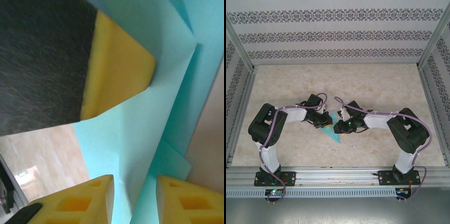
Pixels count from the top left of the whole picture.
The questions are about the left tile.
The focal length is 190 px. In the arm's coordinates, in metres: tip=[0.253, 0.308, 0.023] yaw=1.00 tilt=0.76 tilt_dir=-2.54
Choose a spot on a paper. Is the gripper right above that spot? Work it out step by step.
Paper: pixel (143, 117)
Where the gripper would land: (149, 175)
Error right in the image ≈ -0.003 m
Error up in the image ≈ 0.033 m
Image right, in the arm's axes = (cos(yaw), sin(yaw)) = (cos(1.00), sin(1.00)) = (0.540, 0.841)
Image up, in the arm's axes = (-sin(yaw), cos(yaw)) = (-0.841, 0.540)
Move = error right * image right + error up * image up = -0.003 * (0.540, 0.841) + 0.033 * (-0.841, 0.540) = (-0.029, 0.015) m
Target = tip + move = (0.253, 0.308) + (-0.029, 0.015) = (0.224, 0.323) m
Length of the move = sqrt((-0.029)^2 + 0.015^2) = 0.033 m
Lined up (within 0.02 m)? 0.033 >= 0.02, so no
